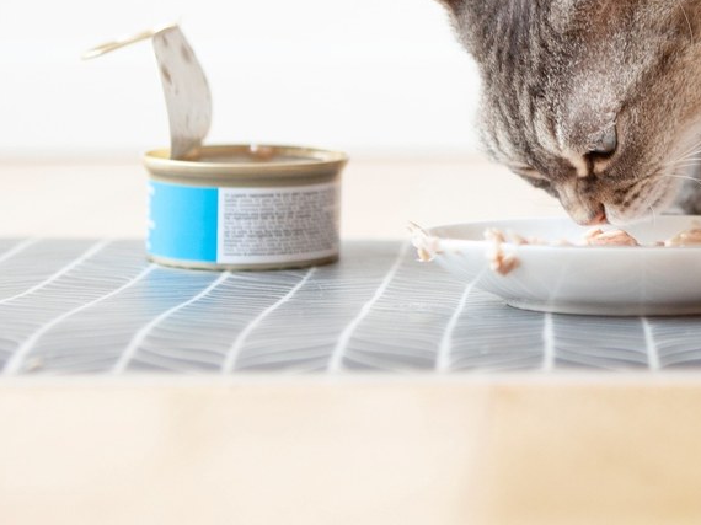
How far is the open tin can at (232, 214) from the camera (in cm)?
74.3
